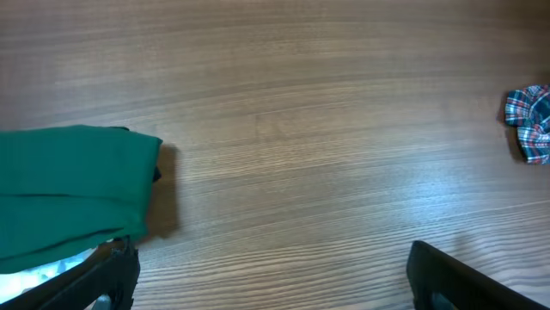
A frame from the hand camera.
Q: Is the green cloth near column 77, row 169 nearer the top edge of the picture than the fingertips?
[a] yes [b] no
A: a
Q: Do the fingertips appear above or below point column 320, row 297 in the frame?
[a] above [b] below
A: a
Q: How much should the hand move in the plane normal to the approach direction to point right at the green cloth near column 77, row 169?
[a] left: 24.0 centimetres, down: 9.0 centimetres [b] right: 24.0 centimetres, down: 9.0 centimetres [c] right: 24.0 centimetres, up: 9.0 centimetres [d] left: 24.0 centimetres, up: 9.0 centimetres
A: a
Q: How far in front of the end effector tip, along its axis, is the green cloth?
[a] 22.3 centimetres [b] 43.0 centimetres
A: a
